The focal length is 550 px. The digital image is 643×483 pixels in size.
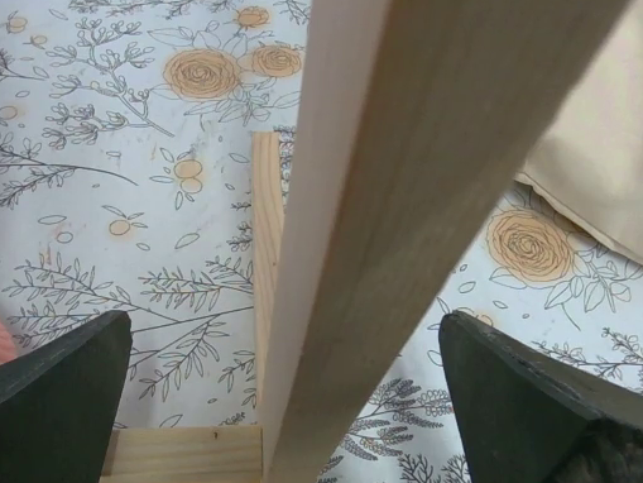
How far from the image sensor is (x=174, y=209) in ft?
0.769

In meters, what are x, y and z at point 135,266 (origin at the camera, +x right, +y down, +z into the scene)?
(-0.075, 0.010, 0.217)

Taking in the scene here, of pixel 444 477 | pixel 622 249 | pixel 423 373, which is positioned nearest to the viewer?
pixel 444 477

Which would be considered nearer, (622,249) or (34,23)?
(622,249)

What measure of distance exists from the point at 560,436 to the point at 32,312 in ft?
0.610

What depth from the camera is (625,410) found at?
8.3 cm

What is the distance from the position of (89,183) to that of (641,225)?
23.3 cm

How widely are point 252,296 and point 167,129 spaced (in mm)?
98

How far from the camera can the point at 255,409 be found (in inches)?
7.51

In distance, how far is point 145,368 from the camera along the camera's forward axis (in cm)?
19.5

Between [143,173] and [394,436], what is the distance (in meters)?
0.154

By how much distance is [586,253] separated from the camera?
250 millimetres

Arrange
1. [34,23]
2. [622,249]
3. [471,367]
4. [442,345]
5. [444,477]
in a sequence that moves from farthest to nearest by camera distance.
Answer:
[34,23] > [622,249] > [444,477] > [442,345] > [471,367]

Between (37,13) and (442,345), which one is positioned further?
(37,13)

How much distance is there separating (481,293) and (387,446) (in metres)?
0.078

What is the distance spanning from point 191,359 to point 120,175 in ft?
0.311

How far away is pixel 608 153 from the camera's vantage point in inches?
8.63

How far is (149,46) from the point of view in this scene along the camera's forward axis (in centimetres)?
29.1

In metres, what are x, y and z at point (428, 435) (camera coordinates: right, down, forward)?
(0.038, 0.069, 0.195)

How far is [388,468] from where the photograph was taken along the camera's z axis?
187 millimetres

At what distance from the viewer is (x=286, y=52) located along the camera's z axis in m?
0.301

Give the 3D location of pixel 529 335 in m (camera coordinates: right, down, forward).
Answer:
(0.083, 0.038, 0.223)
